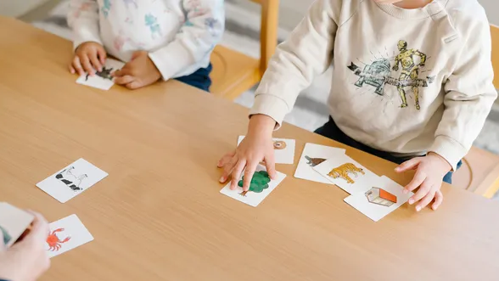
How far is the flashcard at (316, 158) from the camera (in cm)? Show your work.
Edges: (304, 145), (344, 153)
True size ~ 9.3 cm
Size in the image = sqrt((344 - 304)**2 + (153 - 145)**2) = 41 px
Focal length ~ 600 px
Depth = focal length * true size / size in the image = 600 * 9.3 / 41 = 136.1 cm
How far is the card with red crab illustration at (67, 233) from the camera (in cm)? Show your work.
Edges: (48, 253), (92, 235)
True size ~ 9.4 cm
Size in the image = sqrt((92 - 48)**2 + (253 - 235)**2) = 48 px
Depth = focal length * true size / size in the image = 600 * 9.4 / 48 = 117.5 cm
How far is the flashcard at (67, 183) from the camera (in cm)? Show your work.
Edges: (36, 185), (107, 173)
True size ~ 15.7 cm
Size in the image = sqrt((107 - 36)**2 + (185 - 173)**2) = 72 px
Depth = focal length * true size / size in the image = 600 * 15.7 / 72 = 130.8 cm
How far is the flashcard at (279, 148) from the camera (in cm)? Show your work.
Edges: (236, 145), (294, 149)
True size ~ 13.5 cm
Size in the image = sqrt((294 - 236)**2 + (149 - 145)**2) = 58 px
Depth = focal length * true size / size in the image = 600 * 13.5 / 58 = 139.7 cm
